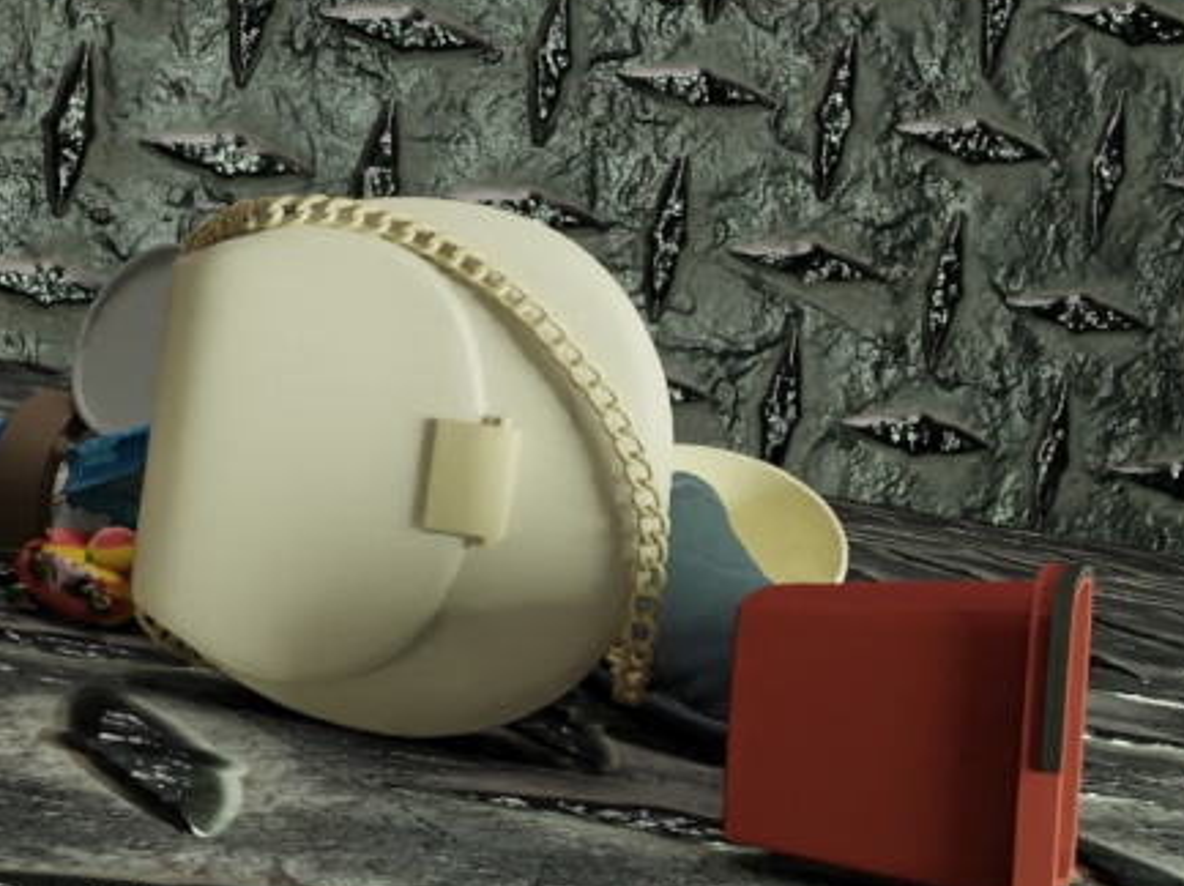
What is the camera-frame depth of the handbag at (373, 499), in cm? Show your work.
Opposite edges: (406, 196), (406, 738)
Actual size parallel to the image plane ~ 21.8 cm
Size in the image = 738 - 196 = 542 px
Focal length ~ 2510 px
Depth = focal length * actual size / size in the image = 2510 * 21.8 / 542 = 101.0 cm
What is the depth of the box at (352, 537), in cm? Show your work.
Opposite edges: (133, 557), (631, 557)
Actual size parallel to the image plane ~ 23.4 cm
Size in the image = 631 - 133 = 498 px
Depth = focal length * actual size / size in the image = 2510 * 23.4 / 498 = 117.9 cm
